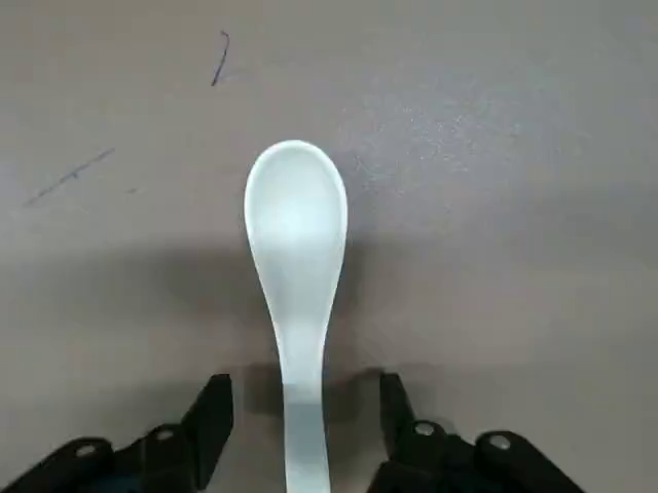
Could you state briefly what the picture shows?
The picture shows a pale spoon resting on a greyish surface between two black gripper fingers.

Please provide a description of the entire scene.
A pale, smooth spoon lies on a plain greyish surface with its bowl pointing toward the top of the picture. Two black gripper fingers enter from the lower corners on either side of the handle. The surface bears a few thin pen-like marks and some soft shadows.

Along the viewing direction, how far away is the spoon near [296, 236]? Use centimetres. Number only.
14.5

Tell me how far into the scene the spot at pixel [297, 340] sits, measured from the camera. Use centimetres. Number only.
15.1

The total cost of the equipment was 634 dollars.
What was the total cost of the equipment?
The total cost of the equipment was 634 dollars.

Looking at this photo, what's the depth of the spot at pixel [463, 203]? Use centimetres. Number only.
15.4

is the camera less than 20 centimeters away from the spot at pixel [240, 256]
yes

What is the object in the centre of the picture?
A pale spoon.

